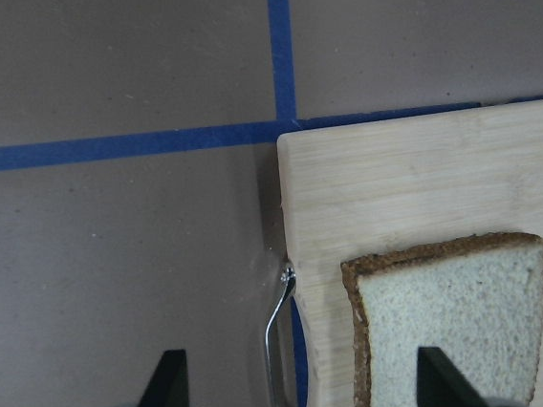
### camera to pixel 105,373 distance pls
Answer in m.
0.215 metres.

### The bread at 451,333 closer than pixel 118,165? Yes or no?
No.

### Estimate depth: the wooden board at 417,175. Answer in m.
0.218 metres.

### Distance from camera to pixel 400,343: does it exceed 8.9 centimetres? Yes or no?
Yes.

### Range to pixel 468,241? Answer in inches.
9.0 inches.

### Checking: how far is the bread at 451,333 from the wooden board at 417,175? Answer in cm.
8.4 centimetres.

